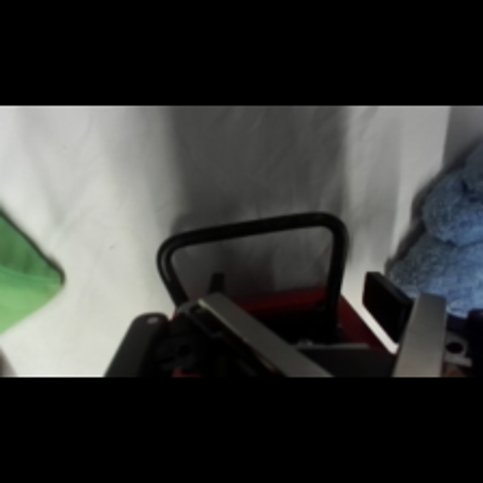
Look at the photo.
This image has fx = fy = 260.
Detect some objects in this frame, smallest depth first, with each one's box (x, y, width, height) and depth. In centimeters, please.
- green cloth: [0, 216, 63, 118]; 15.4 cm
- blue teddy bear: [388, 144, 95, 175]; 15.6 cm

